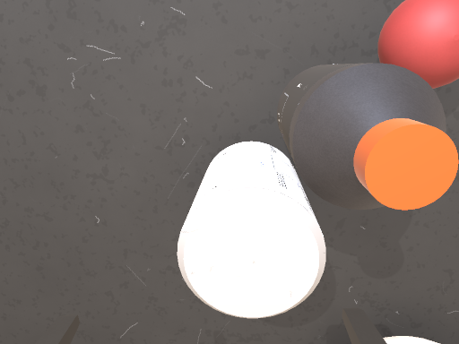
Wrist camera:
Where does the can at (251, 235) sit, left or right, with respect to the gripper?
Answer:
right
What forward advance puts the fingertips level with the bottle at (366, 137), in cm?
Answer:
around 2.0cm
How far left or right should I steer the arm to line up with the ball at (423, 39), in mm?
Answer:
right 112mm
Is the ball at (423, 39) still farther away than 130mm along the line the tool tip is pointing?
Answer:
no
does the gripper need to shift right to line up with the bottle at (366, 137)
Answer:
yes
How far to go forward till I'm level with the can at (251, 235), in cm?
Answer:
around 4.1cm
